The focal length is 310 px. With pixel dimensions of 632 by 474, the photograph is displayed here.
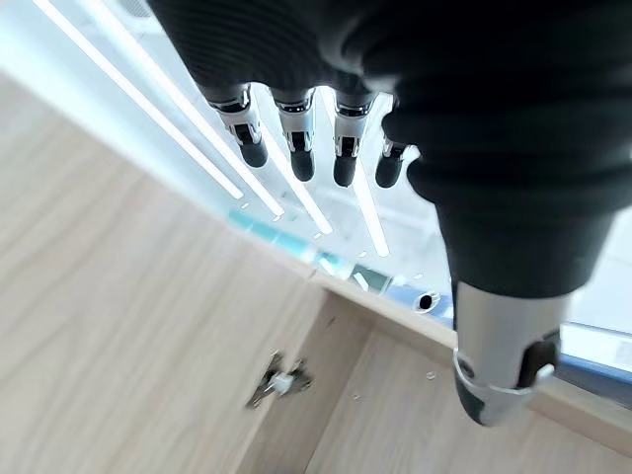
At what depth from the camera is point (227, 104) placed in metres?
0.116

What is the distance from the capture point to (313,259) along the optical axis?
0.464 m

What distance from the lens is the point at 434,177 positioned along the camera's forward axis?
6.7cm

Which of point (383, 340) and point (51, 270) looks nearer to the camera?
point (51, 270)

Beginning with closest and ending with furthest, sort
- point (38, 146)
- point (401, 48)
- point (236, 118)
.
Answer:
1. point (401, 48)
2. point (236, 118)
3. point (38, 146)

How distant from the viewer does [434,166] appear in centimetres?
6.6

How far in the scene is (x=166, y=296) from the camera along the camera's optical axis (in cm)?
23.0

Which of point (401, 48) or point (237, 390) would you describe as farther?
point (237, 390)

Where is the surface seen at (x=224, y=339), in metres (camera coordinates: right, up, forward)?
(-0.088, -0.076, 0.277)

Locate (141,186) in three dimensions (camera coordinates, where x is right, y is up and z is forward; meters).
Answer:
(-0.119, 0.045, 0.205)

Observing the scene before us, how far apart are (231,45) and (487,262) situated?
0.268 ft

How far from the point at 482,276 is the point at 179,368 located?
250 millimetres

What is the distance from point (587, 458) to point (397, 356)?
0.875ft

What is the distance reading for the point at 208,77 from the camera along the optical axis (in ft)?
0.304

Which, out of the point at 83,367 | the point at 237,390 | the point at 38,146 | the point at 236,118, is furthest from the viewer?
the point at 237,390

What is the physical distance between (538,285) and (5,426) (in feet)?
0.886

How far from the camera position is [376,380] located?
0.555 meters

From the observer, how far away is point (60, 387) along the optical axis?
19.3 cm

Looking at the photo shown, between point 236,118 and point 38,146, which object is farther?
point 38,146

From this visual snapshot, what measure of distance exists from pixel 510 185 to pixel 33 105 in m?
0.222

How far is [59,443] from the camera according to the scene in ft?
0.650

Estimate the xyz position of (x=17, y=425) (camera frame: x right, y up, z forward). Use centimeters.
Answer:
(-18.0, -10.1, 17.9)
